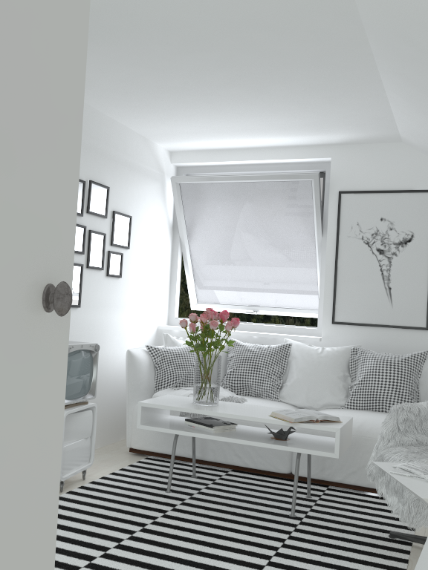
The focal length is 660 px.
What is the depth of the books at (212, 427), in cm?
403.8
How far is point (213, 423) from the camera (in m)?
4.035
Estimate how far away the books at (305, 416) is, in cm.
374.5
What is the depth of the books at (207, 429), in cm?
403.3
